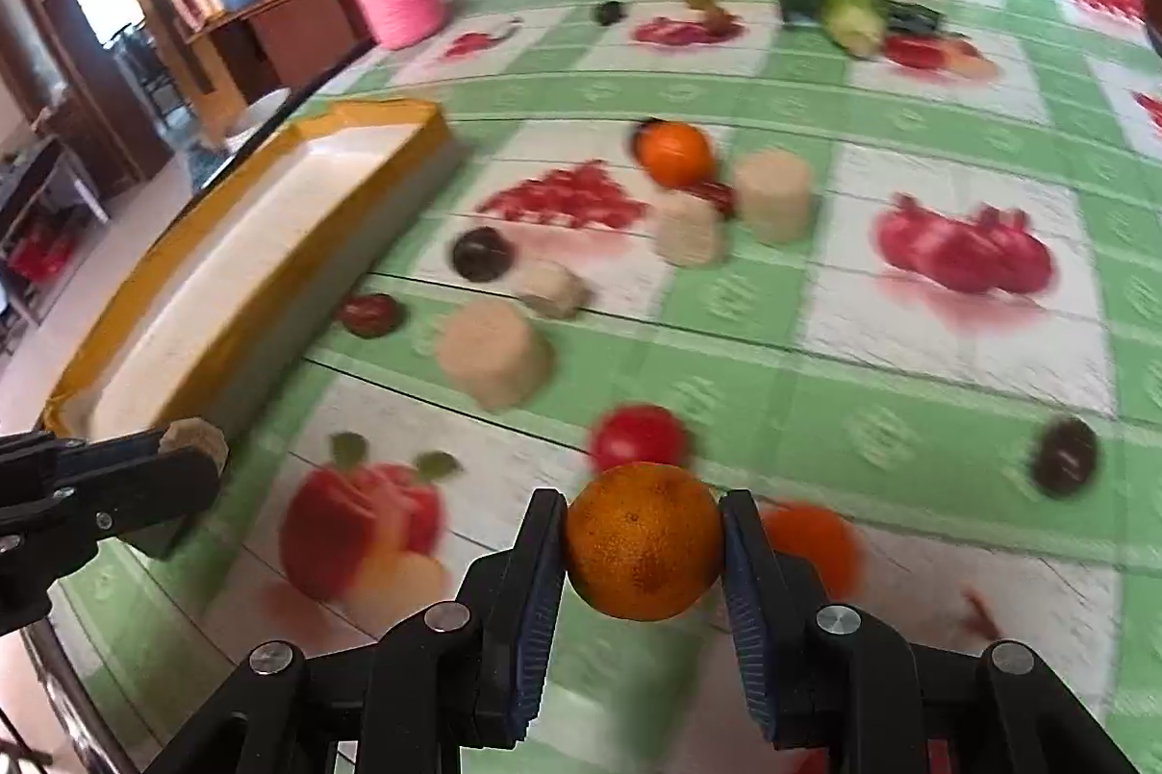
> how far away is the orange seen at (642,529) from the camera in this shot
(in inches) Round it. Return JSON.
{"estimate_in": 4}
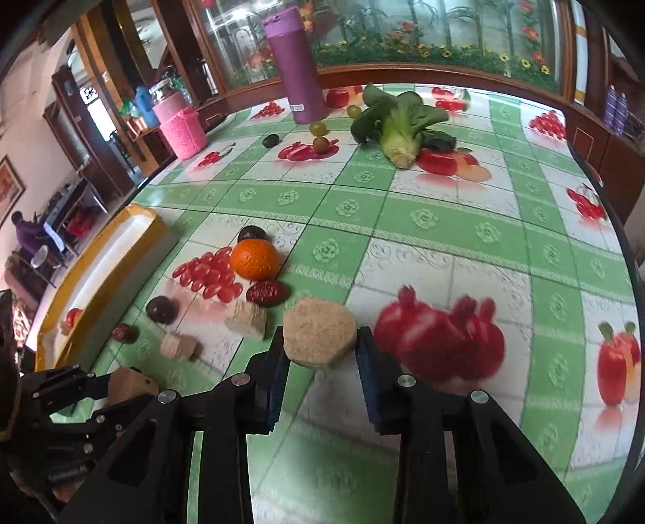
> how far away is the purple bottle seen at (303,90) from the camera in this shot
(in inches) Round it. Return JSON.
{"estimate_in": 13}
